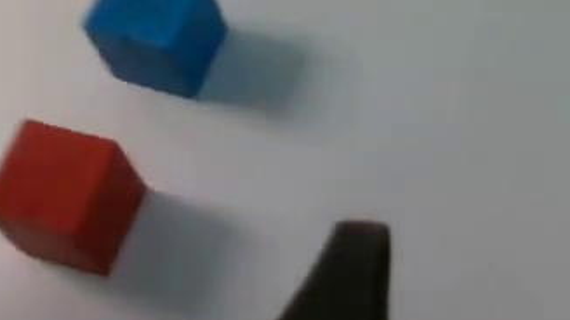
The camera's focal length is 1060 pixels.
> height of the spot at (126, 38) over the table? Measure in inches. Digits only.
2.0
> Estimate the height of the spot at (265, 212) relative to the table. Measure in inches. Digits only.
0.0
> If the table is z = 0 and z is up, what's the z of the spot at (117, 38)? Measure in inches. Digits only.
1.9
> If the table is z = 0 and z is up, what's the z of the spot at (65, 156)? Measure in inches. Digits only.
2.0
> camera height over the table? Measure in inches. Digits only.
19.3
